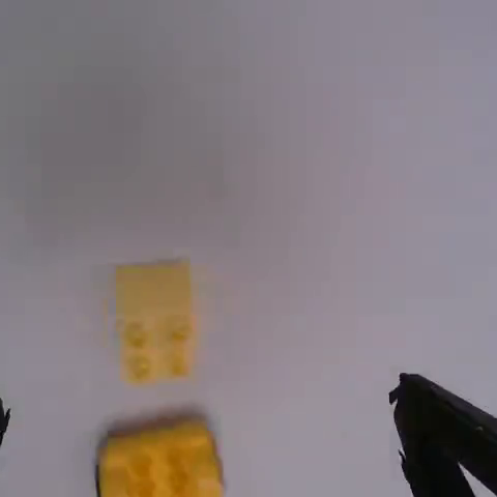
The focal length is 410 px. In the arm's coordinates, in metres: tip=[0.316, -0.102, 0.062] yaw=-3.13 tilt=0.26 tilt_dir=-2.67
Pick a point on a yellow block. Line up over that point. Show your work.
Yellow block: at (154, 322)
Where the gripper would land: (153, 265)
Offset right in the image ≈ -0.002 m
Offset up in the image ≈ -0.019 m
Image right, in the arm's axes = (cos(yaw), sin(yaw)) = (cos(-3.13), sin(-3.13)) = (-1.000, -0.012)
Image up, in the arm's axes = (-sin(yaw), cos(yaw)) = (0.012, -1.000)
Move = offset right × image right + offset up × image up = -0.002 × (-1.000, -0.012) + (-0.019) × (0.012, -1.000) = (0.002, 0.019) m
Goal = tip + move = (0.316, -0.102) + (0.002, 0.019) = (0.318, -0.083) m
Length of the move = √(0.002² + 0.019²) = 0.019 m
Lined up already (within 0.02 m)? 0.019 < 0.02, so yes
